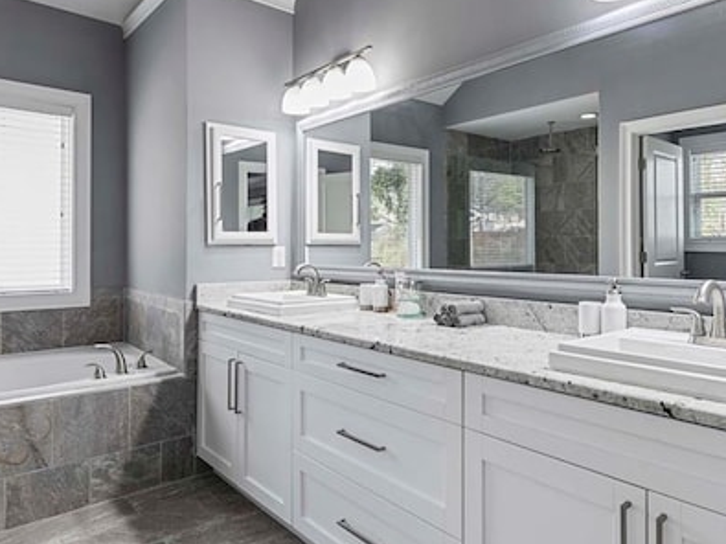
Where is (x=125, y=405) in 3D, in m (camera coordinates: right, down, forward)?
(-1.11, 0.63, 2.91)

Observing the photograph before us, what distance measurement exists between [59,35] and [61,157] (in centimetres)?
74

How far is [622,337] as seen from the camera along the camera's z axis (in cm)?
145

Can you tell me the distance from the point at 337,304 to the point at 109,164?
214 centimetres

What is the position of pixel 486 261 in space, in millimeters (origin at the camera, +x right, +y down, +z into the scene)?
(494, -42, 2194)

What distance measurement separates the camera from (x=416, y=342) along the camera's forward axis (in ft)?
5.52

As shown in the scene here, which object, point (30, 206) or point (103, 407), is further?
point (30, 206)

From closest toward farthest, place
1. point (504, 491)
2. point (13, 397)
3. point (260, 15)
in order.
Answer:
point (504, 491)
point (13, 397)
point (260, 15)

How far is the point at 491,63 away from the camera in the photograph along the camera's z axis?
210 cm

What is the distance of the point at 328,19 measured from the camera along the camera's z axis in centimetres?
301

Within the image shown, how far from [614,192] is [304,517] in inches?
62.9

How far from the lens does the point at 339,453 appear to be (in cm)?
194

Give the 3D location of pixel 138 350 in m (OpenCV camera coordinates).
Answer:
(-1.34, 0.47, 3.68)

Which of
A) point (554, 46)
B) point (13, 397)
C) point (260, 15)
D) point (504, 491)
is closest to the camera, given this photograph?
point (504, 491)

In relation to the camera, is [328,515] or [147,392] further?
[147,392]

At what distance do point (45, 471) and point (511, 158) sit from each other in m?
2.43

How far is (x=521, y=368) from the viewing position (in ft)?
4.31

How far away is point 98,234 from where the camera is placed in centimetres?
389

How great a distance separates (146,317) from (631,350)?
295cm

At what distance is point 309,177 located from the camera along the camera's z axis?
319 centimetres

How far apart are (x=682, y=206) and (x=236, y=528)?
215 cm

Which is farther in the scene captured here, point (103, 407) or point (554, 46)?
point (103, 407)

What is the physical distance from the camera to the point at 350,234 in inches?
115
